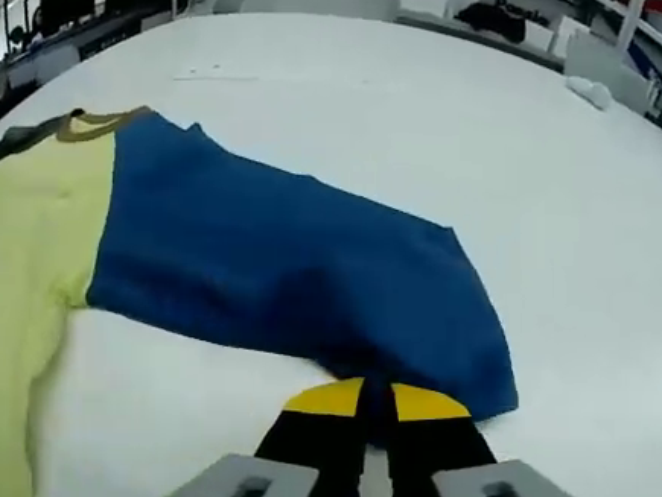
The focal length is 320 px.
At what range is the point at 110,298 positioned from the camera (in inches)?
5.37

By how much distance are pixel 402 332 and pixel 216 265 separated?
92mm

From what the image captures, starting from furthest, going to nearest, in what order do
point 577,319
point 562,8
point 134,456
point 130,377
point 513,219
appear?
point 562,8 → point 513,219 → point 577,319 → point 130,377 → point 134,456

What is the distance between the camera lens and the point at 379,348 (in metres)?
0.117

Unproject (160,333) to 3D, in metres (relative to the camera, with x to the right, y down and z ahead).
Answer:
(-0.080, 0.040, 0.131)

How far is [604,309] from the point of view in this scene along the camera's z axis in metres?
0.147

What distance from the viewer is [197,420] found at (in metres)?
0.108

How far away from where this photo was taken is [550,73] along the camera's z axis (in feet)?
2.080

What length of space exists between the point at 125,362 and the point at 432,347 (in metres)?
0.137

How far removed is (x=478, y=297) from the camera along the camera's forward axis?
0.473 feet

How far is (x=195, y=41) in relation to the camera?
49.3cm

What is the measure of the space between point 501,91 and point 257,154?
392mm

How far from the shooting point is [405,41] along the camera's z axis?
552 mm

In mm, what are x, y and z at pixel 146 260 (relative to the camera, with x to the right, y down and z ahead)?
(-98, 7, 150)

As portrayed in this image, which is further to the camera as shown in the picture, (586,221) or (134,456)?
(586,221)

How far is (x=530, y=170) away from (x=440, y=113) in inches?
4.49

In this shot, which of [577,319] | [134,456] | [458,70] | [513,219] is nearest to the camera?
[134,456]

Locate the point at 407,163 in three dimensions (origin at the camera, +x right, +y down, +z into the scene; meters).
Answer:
(0.056, -0.064, 0.230)

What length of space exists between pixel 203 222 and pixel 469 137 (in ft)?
0.799

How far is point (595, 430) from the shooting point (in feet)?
0.323

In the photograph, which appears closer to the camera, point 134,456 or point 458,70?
point 134,456

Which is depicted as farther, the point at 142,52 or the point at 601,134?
the point at 142,52

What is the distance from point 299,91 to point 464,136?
0.577ft
